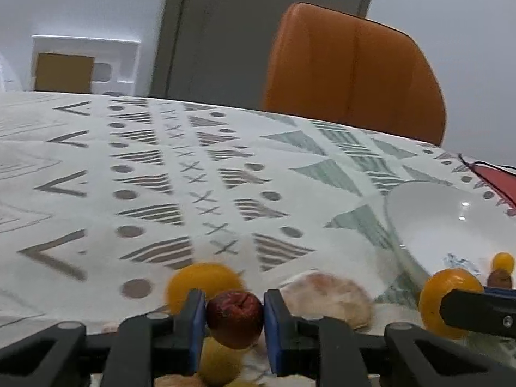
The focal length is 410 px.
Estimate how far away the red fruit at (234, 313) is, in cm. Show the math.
Real size ≈ 2.0 cm
Edge pixels: (234, 290), (234, 349)
Apparent size = 349 - 290 = 59 px
Depth = focal length · real size / apparent size = 410 · 2.0 / 59 = 13.9 cm
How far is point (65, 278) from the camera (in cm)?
22.2
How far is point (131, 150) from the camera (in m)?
0.372
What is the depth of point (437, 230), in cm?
36.0
